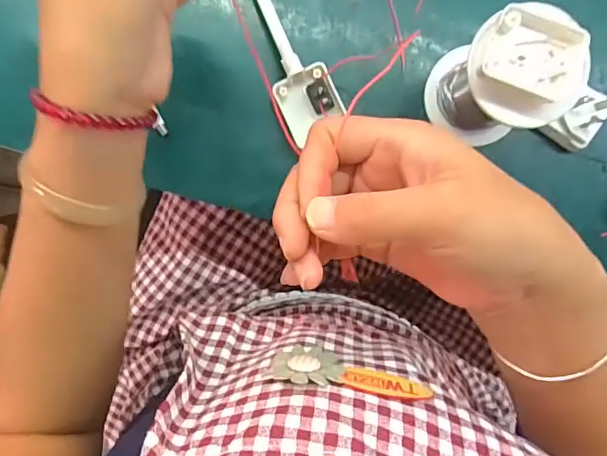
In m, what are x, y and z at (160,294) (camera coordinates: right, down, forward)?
(-0.124, 0.057, 0.407)

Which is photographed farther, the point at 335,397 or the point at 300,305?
the point at 300,305

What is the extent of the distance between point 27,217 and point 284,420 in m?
0.156

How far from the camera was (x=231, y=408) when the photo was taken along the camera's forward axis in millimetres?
205

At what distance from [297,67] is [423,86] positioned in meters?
0.090

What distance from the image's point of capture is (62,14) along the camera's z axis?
187mm

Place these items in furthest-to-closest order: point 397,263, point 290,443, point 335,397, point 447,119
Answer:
point 447,119
point 397,263
point 335,397
point 290,443

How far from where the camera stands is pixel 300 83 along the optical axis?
0.336m

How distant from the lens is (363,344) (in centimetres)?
27.6

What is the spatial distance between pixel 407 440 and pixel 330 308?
0.645ft

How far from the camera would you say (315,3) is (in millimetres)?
346

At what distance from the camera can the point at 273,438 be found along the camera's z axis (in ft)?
0.598

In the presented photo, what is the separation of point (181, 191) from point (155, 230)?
0.353 ft

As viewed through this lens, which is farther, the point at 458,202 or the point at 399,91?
the point at 399,91

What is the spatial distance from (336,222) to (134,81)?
0.351 ft

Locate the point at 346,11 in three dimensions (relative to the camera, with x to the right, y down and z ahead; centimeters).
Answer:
(2.6, -14.5, 34.8)

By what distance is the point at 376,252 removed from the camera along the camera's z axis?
25.7cm

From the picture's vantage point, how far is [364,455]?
18.1 cm

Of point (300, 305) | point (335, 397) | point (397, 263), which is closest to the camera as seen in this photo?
point (335, 397)

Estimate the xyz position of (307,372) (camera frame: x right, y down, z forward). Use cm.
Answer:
(0.1, 6.5, 21.6)

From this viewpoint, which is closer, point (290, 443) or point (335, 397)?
point (290, 443)

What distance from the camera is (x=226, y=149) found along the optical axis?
0.330m

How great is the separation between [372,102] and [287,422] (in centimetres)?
23.7
